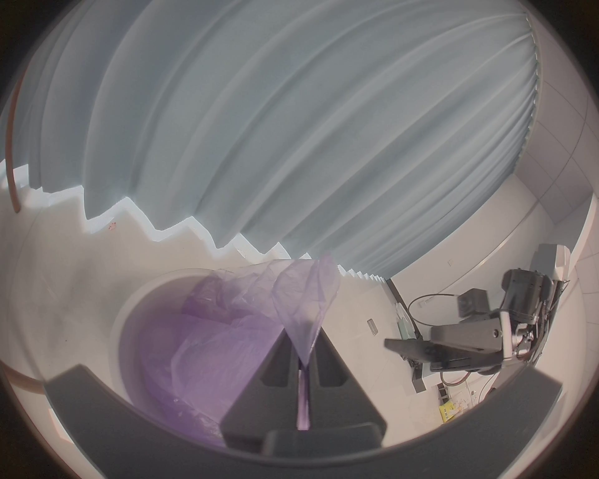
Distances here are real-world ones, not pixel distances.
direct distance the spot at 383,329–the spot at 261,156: 141.3 cm
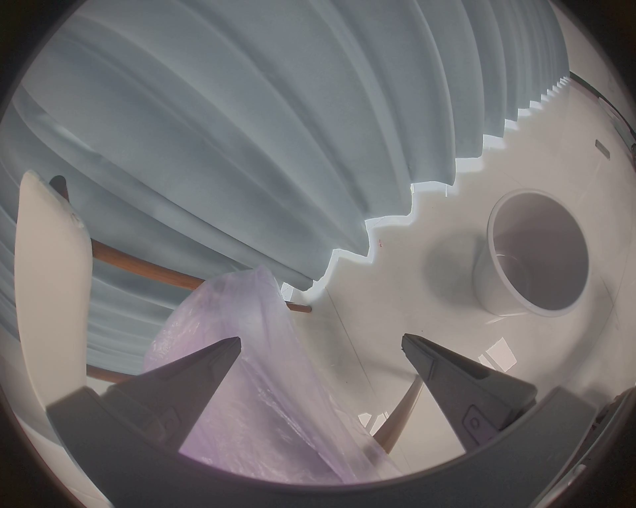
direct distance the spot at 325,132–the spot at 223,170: 23.2 cm
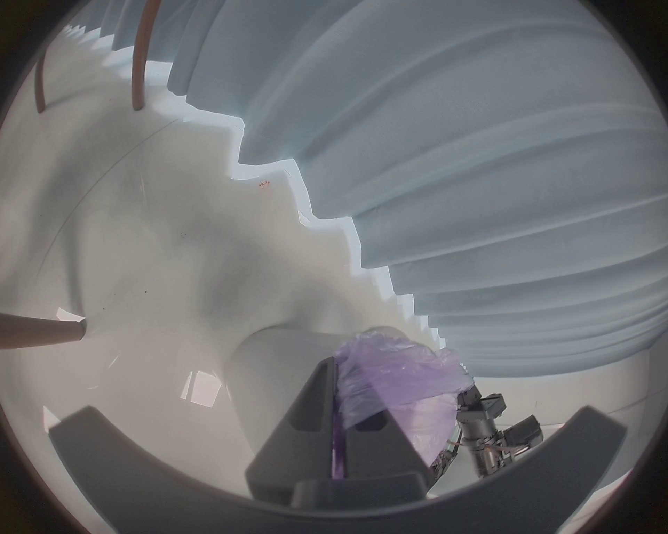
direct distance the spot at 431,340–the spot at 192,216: 108.0 cm
